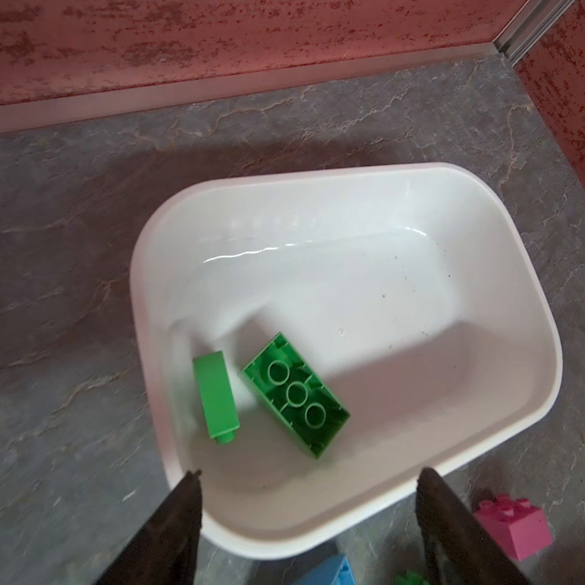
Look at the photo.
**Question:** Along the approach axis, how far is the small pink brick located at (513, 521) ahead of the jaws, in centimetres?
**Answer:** 7.2 cm

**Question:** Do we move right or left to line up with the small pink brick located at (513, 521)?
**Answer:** Right

